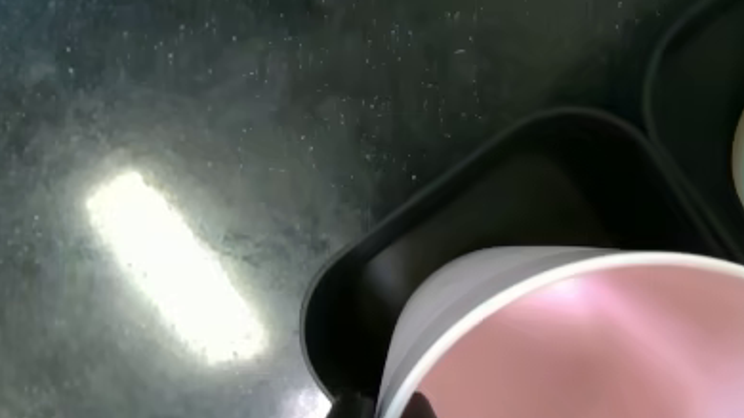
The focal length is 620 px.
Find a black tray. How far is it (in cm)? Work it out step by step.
Pixel: (565, 184)
Endpoints: (301, 317), (670, 169)
Size in pixels = sqrt((670 - 301)**2 + (317 - 169)**2) = 398 px
Real size ~ 10.8 cm
Distance from the camera = focal length * real size / size in pixels = 620 * 10.8 / 398 = 16.8 cm
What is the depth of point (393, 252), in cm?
17.8
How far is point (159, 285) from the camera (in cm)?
18.0
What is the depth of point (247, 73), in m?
0.17
